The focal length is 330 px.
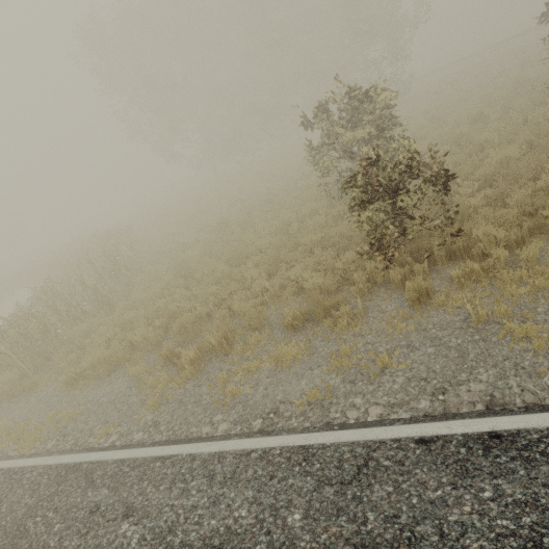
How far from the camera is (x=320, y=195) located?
536 inches

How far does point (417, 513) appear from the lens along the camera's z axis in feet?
9.40

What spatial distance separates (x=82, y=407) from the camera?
7414 millimetres

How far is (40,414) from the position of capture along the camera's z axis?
26.4 ft

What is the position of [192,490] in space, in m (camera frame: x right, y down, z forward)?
(-1.00, 2.69, 4.14)

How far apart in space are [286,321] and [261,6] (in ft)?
102

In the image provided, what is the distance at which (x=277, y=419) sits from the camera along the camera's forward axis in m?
4.75

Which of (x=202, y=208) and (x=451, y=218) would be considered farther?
(x=202, y=208)

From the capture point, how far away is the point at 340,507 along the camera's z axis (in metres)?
3.19

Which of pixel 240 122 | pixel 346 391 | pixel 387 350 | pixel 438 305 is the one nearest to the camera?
pixel 346 391

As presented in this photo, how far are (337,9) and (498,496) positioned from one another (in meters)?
33.3

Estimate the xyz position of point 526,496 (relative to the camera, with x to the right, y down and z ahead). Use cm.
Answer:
(211, 186, 262)

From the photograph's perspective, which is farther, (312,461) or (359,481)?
(312,461)

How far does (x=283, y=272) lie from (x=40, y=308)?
9.58 m

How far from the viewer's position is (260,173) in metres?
26.8

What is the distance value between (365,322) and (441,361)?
1579 millimetres

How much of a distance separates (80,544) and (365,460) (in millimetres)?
3657

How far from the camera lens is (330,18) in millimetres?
28327

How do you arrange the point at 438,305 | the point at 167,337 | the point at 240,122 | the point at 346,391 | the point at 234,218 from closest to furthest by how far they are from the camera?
the point at 346,391 < the point at 438,305 < the point at 167,337 < the point at 234,218 < the point at 240,122

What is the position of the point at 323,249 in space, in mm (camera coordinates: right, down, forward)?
(1336, -663, 8817)

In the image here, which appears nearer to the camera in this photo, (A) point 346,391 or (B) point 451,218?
(A) point 346,391

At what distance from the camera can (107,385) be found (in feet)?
25.8
